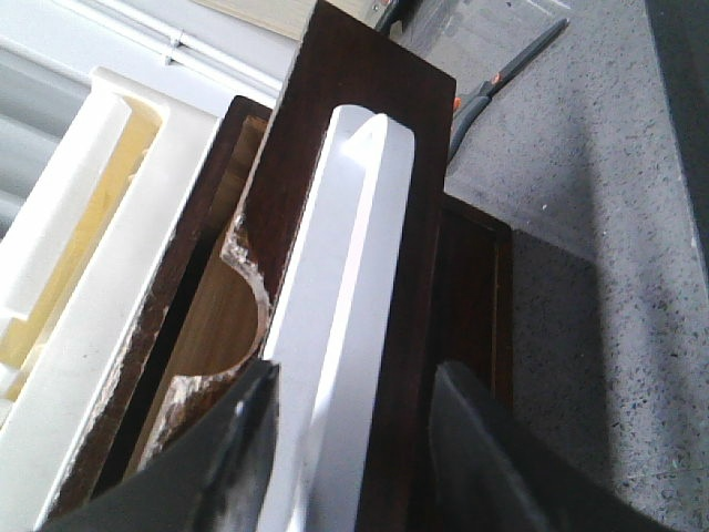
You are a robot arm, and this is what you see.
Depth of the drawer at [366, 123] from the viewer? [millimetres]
198 mm
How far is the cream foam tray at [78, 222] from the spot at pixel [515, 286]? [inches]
10.2 in
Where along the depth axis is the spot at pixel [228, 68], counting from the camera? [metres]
1.035 m
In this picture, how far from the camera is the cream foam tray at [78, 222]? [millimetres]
260 mm
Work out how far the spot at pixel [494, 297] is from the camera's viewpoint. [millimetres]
345 mm
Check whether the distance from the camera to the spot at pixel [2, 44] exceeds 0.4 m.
yes
